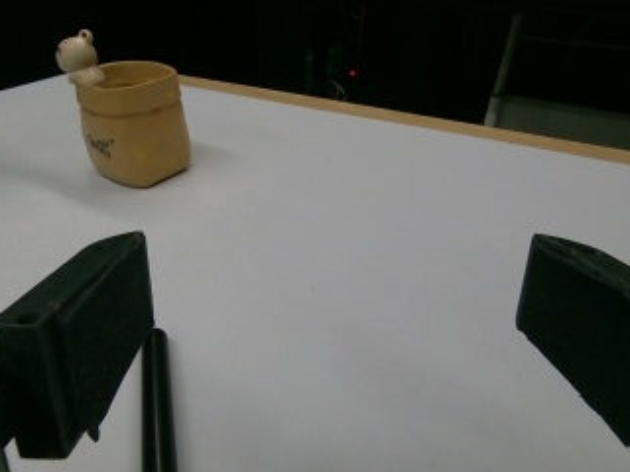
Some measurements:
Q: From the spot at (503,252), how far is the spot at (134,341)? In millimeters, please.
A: 229 mm
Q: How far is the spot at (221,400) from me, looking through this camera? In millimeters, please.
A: 172 mm
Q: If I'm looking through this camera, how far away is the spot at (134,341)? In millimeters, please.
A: 85 mm
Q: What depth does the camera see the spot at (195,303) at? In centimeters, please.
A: 21.9 cm
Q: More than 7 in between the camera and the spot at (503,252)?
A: Yes
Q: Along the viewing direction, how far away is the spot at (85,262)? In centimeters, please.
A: 7.6 cm
